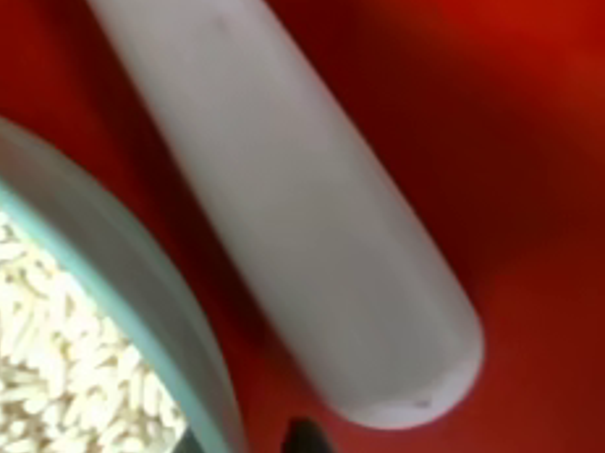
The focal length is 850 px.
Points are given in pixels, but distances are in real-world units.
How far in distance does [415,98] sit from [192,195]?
0.097 feet

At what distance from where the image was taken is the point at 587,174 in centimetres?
10.6

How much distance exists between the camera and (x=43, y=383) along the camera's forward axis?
10.2cm

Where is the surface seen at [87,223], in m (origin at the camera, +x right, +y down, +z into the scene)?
(-0.022, 0.000, 0.088)

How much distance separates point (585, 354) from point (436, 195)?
0.098 ft

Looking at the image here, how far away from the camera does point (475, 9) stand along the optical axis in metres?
0.099

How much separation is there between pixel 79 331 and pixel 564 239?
0.061 metres

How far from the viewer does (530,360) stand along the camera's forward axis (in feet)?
0.373

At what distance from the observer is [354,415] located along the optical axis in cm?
10.9

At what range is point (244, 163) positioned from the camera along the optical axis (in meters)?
0.095

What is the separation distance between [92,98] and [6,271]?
0.023 meters

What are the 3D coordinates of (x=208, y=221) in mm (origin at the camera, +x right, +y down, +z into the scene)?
(-12, -1, 106)

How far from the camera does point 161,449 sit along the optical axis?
103 mm

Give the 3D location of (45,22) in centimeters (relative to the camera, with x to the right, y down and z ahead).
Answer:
(-3.1, -2.4, 9.9)

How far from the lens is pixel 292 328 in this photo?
0.103m

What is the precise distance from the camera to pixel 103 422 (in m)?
0.103

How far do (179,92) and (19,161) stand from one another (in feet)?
0.061

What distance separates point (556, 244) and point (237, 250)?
0.041 metres
